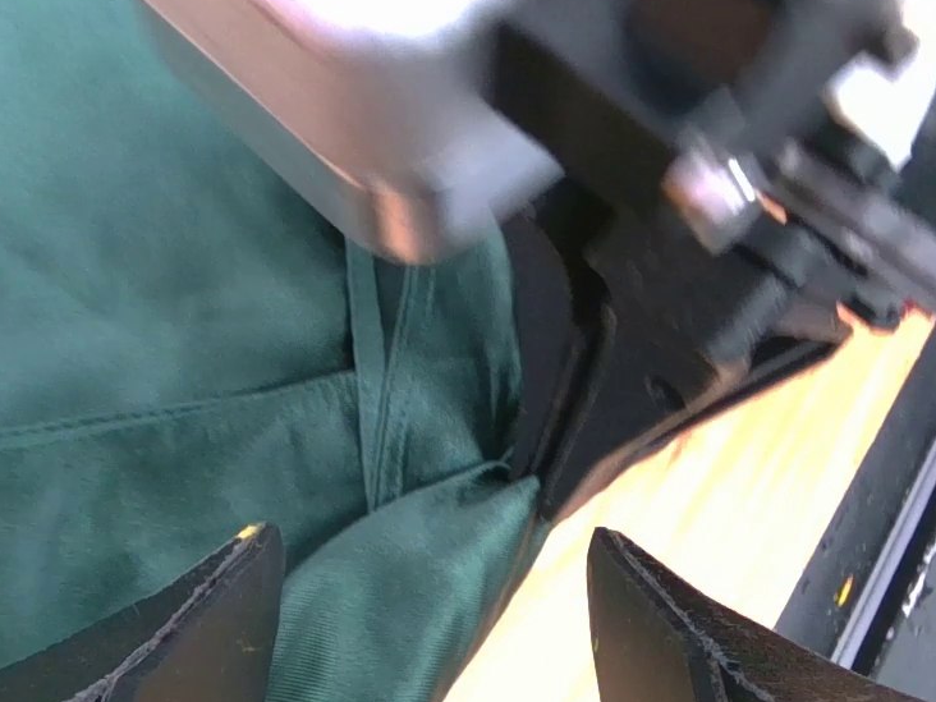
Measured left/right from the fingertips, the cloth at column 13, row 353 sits 9.4 cm left.
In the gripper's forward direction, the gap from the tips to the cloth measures 5.1 cm.
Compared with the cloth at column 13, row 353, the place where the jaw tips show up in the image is lower.
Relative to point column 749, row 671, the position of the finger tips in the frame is higher.
